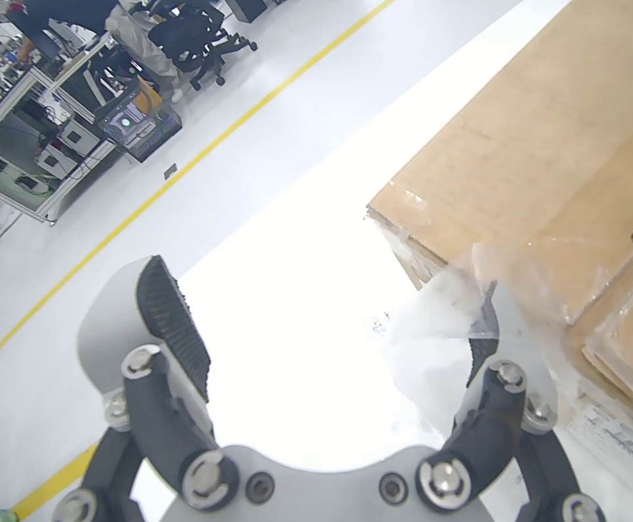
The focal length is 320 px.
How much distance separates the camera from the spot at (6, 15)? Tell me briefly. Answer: The spot at (6, 15) lies at roughly 213.5 cm from the camera.
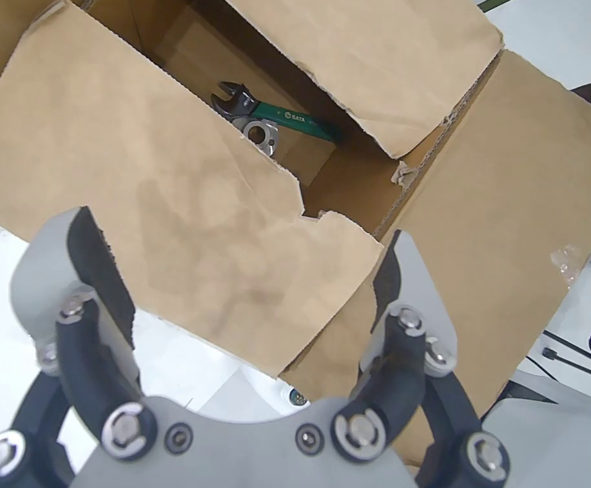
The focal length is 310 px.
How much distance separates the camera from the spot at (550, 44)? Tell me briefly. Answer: The spot at (550, 44) lies at roughly 133.8 cm from the camera.
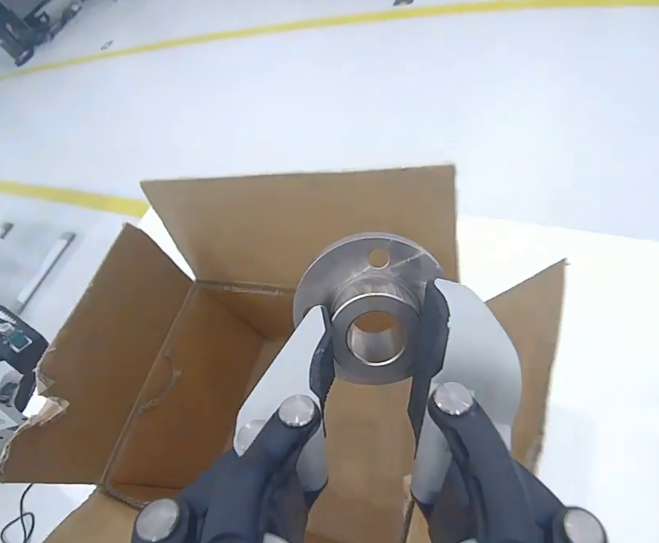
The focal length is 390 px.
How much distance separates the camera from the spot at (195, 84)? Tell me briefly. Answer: The spot at (195, 84) lies at roughly 251.6 cm from the camera.
